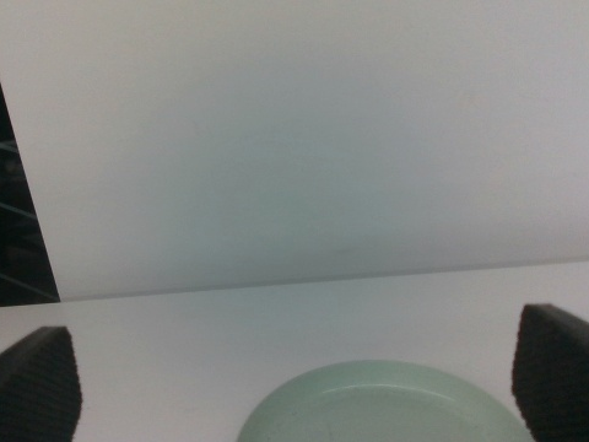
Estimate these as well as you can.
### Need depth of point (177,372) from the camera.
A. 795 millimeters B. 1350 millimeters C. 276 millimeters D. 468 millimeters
D

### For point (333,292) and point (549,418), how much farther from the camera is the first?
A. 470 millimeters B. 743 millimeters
A

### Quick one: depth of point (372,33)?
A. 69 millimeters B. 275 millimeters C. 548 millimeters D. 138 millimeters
C

